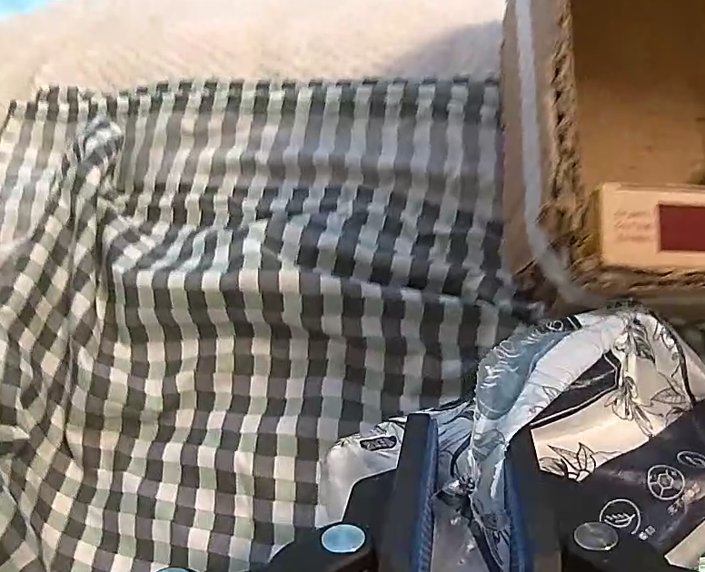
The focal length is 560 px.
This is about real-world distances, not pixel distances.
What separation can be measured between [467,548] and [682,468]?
0.053 meters

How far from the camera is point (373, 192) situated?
0.303 meters

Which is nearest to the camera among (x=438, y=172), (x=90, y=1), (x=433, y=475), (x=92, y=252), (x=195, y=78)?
(x=433, y=475)

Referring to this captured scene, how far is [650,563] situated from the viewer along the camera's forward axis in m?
0.062

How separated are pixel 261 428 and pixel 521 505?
0.592 feet

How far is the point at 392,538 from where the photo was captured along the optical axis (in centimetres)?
7.8

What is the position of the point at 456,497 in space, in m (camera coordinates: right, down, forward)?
(0.020, 0.044, 0.109)

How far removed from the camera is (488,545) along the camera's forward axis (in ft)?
0.324

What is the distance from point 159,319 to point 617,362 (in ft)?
0.688

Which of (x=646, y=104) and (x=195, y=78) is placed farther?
(x=195, y=78)

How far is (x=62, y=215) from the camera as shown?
0.901 feet

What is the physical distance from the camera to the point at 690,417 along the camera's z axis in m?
0.113

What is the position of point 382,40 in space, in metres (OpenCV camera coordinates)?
(0.015, -0.162, 0.346)

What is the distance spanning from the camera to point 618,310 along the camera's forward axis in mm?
130

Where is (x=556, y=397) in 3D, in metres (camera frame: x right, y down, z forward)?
(0.044, 0.025, 0.116)

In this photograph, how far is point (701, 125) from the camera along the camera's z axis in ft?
0.862

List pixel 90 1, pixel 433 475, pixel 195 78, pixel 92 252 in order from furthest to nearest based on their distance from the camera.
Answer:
1. pixel 90 1
2. pixel 195 78
3. pixel 92 252
4. pixel 433 475

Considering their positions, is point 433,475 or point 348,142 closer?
point 433,475

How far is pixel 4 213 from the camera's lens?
0.291 metres

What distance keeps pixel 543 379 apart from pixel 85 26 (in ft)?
1.596

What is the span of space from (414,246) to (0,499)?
0.228 metres

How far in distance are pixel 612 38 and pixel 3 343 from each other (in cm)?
36.1

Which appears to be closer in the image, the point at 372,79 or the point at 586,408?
the point at 586,408
